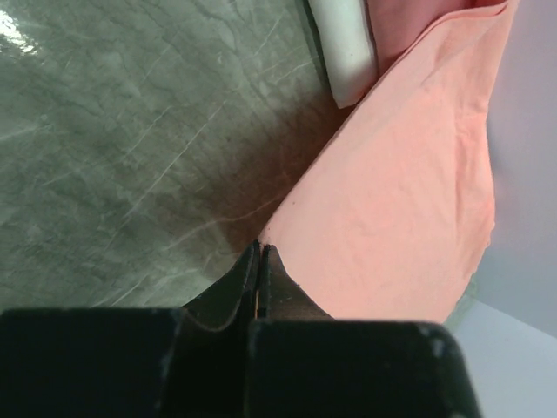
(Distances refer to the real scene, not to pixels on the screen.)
Next, the distance between the point at column 236, row 193 and the point at column 182, row 115.
0.07 m.
Taking 0.07 m as the threshold, is the point at column 110, row 127 beyond it from the camera?
Yes.
Relative to the camera, is the point at column 414, row 31 farther off than the point at column 533, row 330?
No.
I'd like to know the distance between the point at column 505, row 333 and the point at column 533, row 330.
0.06 m.
